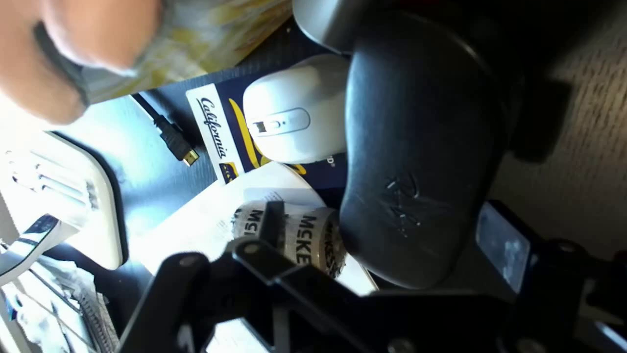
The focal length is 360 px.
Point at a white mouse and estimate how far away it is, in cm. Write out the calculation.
Pixel: (295, 98)
Edges: (296, 64), (296, 163)
Size in the image = 163 - 64 = 99 px
Real size: about 5.9 cm
Distance = focal length * real size / size in the image = 360 * 5.9 / 99 = 21.5 cm
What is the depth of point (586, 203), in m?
0.19
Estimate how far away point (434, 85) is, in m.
0.12
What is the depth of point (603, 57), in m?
0.17
